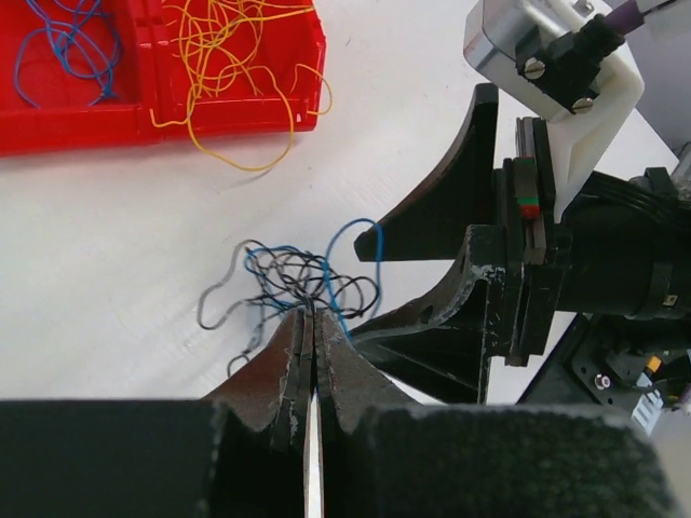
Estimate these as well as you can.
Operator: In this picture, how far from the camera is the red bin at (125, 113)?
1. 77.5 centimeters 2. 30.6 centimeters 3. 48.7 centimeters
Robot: 2. 30.6 centimeters
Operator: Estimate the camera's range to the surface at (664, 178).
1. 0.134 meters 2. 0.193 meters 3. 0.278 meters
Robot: 2. 0.193 meters
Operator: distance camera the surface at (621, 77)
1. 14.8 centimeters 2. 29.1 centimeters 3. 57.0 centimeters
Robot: 1. 14.8 centimeters
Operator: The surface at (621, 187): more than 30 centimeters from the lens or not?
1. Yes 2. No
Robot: 2. No
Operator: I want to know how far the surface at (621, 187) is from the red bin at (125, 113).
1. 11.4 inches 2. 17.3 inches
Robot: 1. 11.4 inches
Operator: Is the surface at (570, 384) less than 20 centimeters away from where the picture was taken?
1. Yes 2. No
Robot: 2. No
